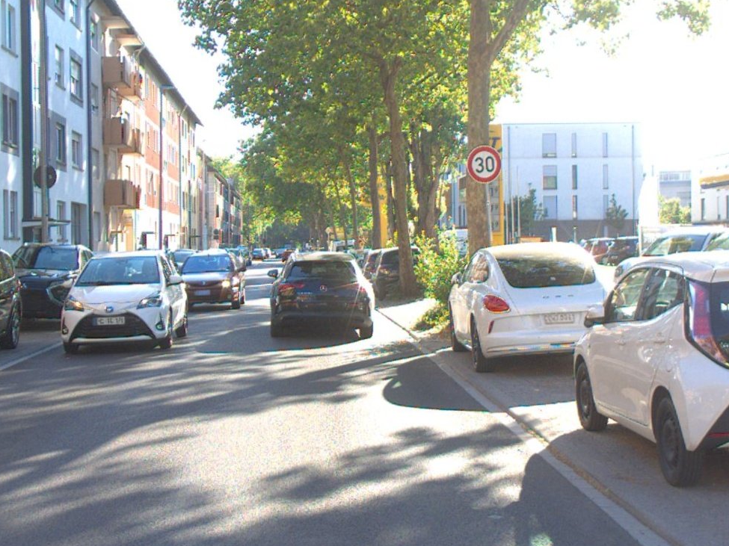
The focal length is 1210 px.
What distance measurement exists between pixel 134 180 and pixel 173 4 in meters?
34.6

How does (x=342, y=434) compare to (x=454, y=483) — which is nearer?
(x=454, y=483)

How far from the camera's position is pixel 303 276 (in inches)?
791

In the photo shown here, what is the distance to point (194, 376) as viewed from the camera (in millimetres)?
15243

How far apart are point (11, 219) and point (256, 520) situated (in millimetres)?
32229

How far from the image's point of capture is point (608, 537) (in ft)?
23.0

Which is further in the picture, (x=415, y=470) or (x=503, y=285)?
(x=503, y=285)

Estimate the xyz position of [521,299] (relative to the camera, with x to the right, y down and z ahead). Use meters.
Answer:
(1.87, 0.29, 14.45)

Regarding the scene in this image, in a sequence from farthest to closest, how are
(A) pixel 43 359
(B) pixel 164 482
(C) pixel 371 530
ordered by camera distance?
(A) pixel 43 359, (B) pixel 164 482, (C) pixel 371 530

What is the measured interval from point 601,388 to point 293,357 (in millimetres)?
8250

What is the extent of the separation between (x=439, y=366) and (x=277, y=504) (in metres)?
9.10

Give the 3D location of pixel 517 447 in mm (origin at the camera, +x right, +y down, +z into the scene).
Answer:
(1244, 1363, 9936)

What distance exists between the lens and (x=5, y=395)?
14.1 meters

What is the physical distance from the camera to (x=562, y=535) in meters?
6.97

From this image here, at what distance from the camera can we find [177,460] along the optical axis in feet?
30.1

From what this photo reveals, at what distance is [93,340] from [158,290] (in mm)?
1393

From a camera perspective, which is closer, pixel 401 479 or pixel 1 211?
pixel 401 479

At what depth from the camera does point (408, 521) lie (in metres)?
7.23

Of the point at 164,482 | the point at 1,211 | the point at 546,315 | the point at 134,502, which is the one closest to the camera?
the point at 134,502

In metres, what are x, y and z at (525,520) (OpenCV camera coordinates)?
(0.97, 1.42, 7.34)

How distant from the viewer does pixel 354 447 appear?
9887 mm

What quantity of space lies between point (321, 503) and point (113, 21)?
5485 centimetres

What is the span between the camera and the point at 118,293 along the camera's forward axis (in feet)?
62.4
